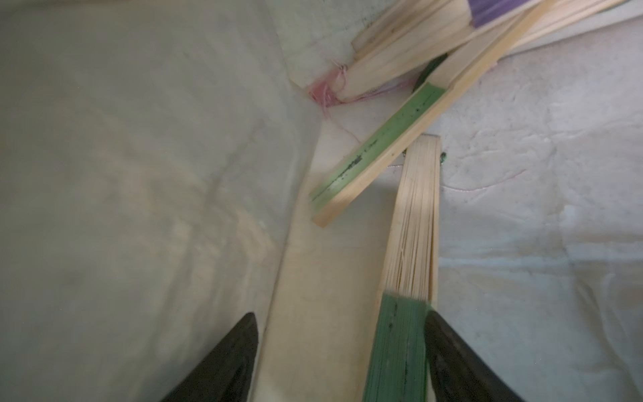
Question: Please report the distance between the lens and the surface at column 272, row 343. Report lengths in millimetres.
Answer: 159mm

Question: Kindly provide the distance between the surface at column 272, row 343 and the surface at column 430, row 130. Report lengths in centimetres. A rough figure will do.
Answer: 18cm

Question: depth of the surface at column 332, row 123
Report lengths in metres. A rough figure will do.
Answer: 0.21m

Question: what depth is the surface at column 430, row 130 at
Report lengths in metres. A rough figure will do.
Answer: 0.17m

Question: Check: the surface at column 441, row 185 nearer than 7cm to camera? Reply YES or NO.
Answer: NO

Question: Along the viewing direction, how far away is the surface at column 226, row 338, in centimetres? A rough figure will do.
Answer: 7cm

